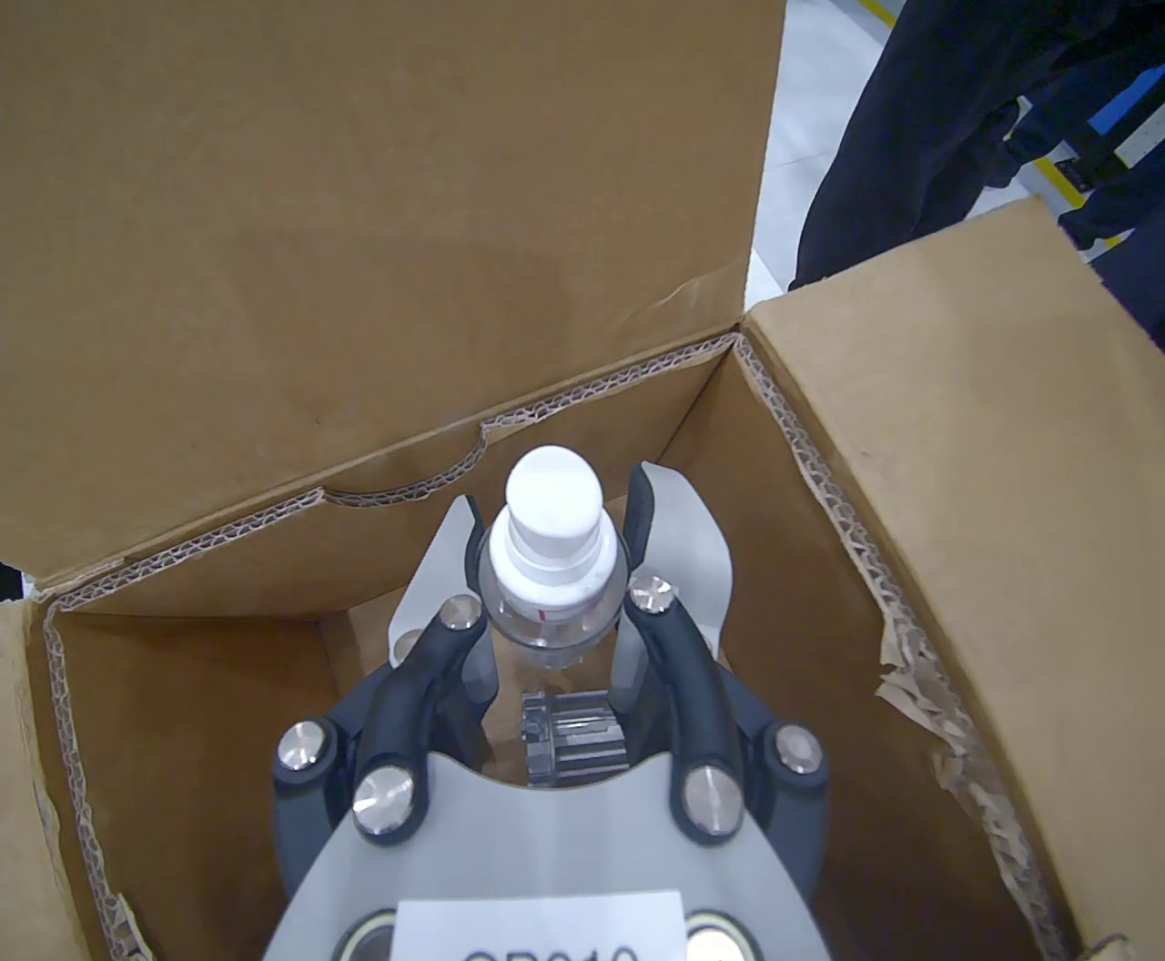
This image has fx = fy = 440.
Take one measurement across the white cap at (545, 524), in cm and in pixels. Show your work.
True size ≈ 3.4 cm
Endpoints: (523, 456), (574, 614)
Size in the image = √((574 - 523)² + (614 - 456)²) = 166 px
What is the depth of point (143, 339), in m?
0.083
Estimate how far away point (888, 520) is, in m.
0.127
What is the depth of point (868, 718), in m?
0.156
